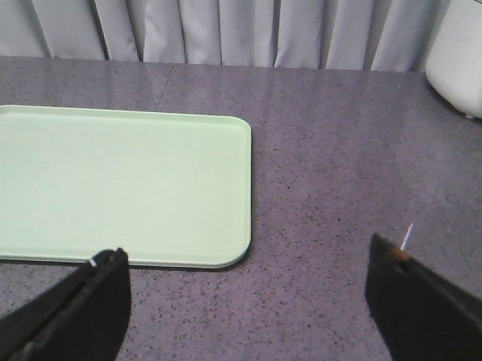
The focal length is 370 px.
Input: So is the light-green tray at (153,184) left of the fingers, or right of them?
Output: The answer is left.
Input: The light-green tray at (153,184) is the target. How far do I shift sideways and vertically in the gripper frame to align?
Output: It's 4.0 in left and 3.6 in down in the gripper's frame.
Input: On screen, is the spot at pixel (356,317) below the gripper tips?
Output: Yes.
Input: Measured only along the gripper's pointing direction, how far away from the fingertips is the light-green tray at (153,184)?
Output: Close to 11.5 in.
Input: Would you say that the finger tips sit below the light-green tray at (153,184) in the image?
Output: Yes.
